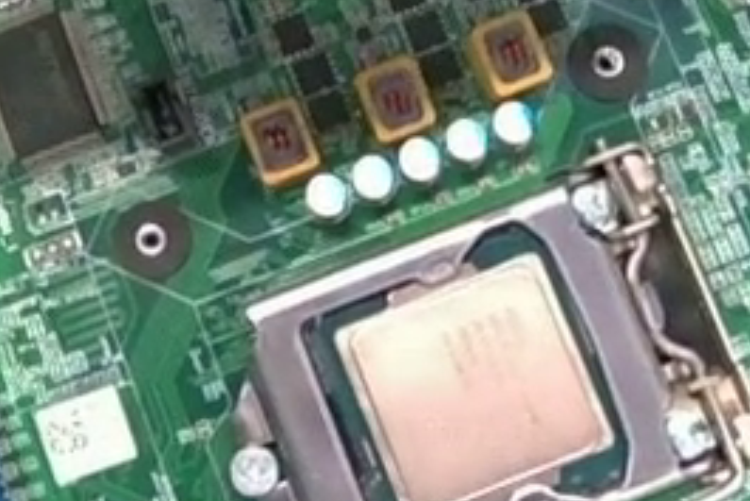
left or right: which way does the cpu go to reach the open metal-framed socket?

left

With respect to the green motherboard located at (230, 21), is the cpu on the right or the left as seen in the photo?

right

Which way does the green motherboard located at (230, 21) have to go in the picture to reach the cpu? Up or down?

down

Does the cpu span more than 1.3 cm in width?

yes

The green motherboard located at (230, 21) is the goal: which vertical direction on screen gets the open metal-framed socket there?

up

